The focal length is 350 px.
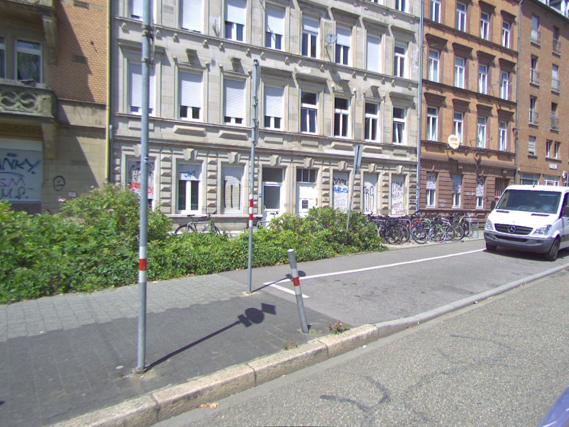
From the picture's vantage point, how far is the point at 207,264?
711 cm

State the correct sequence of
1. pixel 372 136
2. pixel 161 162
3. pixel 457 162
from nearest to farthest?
pixel 161 162
pixel 372 136
pixel 457 162

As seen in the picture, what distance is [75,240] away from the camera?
22.8 ft

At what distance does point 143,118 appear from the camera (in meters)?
3.00

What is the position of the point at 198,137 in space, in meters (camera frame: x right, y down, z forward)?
(-3.53, -3.05, 14.77)

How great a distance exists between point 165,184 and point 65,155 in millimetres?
3489

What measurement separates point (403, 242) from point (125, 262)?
9662 mm

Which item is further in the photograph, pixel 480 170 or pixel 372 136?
pixel 480 170

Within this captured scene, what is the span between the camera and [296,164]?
54.2 ft

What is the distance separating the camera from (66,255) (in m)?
6.82

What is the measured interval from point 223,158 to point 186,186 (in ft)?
6.26

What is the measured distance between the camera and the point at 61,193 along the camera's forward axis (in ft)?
42.3

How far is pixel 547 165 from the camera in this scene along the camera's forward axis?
2492cm

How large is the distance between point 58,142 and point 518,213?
15688 millimetres

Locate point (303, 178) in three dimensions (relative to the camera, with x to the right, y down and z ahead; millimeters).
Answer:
(948, -1620, 17044)

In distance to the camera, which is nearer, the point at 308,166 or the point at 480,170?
the point at 308,166

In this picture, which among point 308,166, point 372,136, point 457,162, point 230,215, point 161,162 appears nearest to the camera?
point 161,162

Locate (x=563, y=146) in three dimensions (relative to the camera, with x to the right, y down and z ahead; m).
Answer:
(21.31, -4.93, 26.14)

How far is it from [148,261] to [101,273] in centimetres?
84

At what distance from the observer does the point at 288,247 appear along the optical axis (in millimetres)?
9467

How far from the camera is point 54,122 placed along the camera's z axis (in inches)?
487

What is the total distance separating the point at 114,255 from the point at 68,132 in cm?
847
